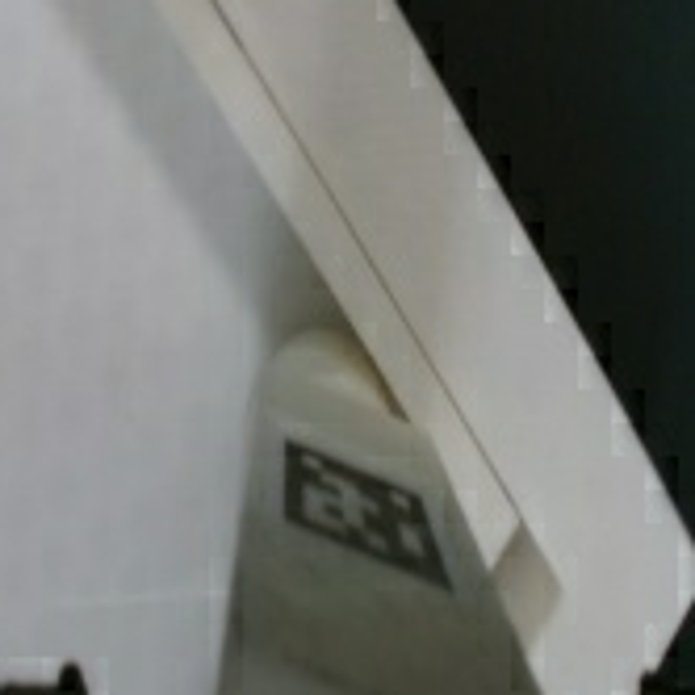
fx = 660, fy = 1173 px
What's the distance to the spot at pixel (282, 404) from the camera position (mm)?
roughly 108 millimetres
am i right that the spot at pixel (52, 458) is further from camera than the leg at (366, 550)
yes
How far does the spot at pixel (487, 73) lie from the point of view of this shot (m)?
roughly 0.140 metres
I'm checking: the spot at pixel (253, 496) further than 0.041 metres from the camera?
yes
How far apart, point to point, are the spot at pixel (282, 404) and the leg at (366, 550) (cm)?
roughly 3.4 centimetres
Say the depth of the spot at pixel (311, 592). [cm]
roughly 6.7 centimetres
